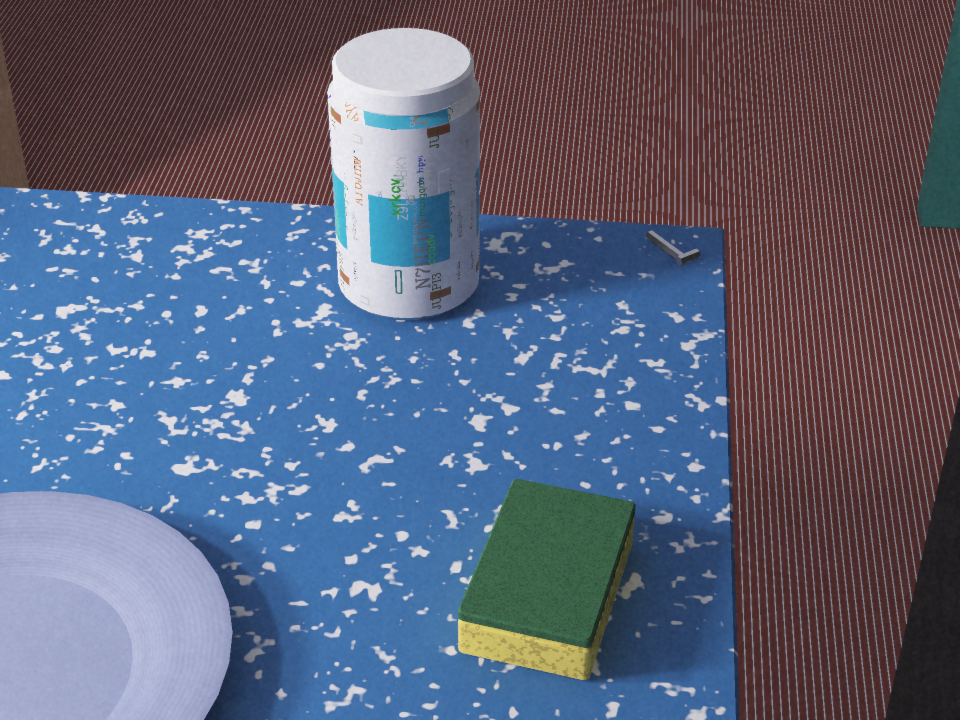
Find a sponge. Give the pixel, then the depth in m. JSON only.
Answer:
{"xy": [547, 579], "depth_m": 0.777}

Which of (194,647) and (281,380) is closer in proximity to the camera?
(194,647)

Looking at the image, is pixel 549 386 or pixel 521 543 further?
pixel 549 386

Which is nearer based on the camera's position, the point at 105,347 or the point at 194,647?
the point at 194,647

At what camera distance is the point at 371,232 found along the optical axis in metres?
0.944

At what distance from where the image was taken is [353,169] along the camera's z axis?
3.037ft

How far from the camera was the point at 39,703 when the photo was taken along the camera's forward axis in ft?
2.456

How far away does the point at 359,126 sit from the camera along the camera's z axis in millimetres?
905

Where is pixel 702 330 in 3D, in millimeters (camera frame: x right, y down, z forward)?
(129, -17, 977)

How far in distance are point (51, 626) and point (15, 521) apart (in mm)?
69

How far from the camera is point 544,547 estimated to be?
0.794 metres

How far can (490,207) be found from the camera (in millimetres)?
2627

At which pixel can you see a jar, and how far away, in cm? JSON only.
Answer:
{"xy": [405, 172], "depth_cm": 91.5}

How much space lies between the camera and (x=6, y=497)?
32.96 inches

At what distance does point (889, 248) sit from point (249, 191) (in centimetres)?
99.3

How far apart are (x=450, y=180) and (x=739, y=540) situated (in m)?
1.201

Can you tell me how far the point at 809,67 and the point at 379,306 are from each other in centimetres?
217.8

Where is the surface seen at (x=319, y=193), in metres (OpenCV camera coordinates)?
(-0.253, -0.262, 2.657)

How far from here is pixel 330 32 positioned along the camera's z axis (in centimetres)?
309.5
